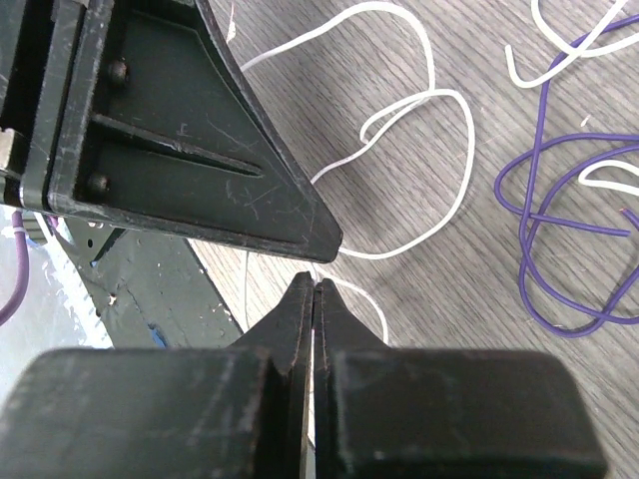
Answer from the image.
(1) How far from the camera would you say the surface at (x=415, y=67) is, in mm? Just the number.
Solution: 153
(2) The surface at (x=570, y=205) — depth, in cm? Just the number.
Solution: 13.0
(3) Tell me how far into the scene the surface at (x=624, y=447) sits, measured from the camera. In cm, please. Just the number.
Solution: 12.6
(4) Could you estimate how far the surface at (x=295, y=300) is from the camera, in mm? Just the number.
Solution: 115
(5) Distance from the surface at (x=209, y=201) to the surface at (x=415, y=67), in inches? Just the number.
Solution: 3.9
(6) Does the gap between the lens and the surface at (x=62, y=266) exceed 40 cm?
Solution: no
